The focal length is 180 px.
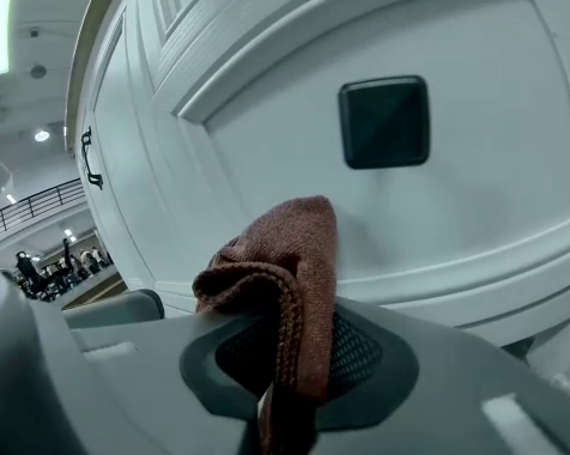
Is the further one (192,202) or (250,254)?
(192,202)

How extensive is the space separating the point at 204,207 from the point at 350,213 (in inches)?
3.98

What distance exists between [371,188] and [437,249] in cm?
4.5

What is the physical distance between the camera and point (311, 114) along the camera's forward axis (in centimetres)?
7.1

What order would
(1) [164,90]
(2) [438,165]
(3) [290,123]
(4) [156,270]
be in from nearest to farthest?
(2) [438,165], (3) [290,123], (1) [164,90], (4) [156,270]

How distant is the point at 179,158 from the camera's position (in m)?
0.119

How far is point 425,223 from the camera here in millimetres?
68

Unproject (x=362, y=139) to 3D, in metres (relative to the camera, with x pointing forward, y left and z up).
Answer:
(0.055, -0.027, 0.031)

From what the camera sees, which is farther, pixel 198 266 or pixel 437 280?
pixel 198 266

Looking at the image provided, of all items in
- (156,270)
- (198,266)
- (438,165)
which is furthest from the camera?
(156,270)

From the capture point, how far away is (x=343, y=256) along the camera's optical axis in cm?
9.6

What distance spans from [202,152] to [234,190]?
33 mm

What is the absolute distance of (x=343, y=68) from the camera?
2.19 inches

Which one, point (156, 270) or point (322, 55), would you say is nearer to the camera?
point (322, 55)

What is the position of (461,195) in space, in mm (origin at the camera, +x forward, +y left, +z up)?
(55, -75, 12)

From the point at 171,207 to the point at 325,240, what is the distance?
0.144m

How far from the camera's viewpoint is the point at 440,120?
47 mm

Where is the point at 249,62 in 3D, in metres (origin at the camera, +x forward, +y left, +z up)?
(0.068, 0.020, 0.079)

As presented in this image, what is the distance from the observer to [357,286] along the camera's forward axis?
0.319 feet

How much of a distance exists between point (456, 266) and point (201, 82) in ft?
0.559

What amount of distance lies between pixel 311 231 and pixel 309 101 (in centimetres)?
6.1

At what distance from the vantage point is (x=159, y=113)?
110 millimetres

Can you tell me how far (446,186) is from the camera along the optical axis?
57mm
